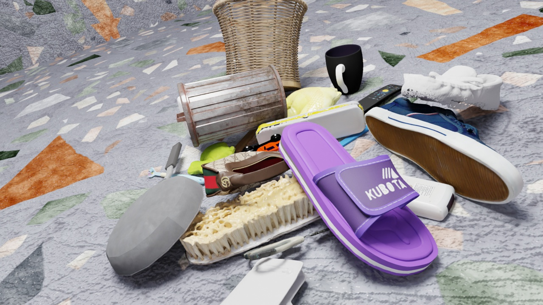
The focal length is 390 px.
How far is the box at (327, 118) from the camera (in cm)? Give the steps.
Edge pixels: (257, 140), (364, 114)
Physical span across the line of sight: about 21.3 cm
Span in the image = sqrt((364 - 257)^2 + (140 - 114)^2) = 110 px
Distance = focal length * physical span / span in the image = 390 * 21.3 / 110 = 75.5 cm
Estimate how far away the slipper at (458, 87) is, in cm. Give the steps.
Edge pixels: (403, 79), (500, 93)
Physical span across the line of sight: about 16.3 cm
Span in the image = sqrt((500 - 403)^2 + (93 - 79)^2) = 98 px
Distance = focal length * physical span / span in the image = 390 * 16.3 / 98 = 64.9 cm
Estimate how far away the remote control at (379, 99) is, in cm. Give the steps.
Edge pixels: (362, 107), (401, 85)
Physical span across the line of sight: about 9.7 cm
Span in the image = sqrt((401 - 362)^2 + (107 - 85)^2) = 45 px
Distance = focal length * physical span / span in the image = 390 * 9.7 / 45 = 84.1 cm
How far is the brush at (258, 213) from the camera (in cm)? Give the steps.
Edge pixels: (183, 246), (305, 195)
Physical span across the line of sight: about 19.9 cm
Span in the image = sqrt((305 - 183)^2 + (246 - 195)^2) = 132 px
Distance = focal length * physical span / span in the image = 390 * 19.9 / 132 = 58.8 cm
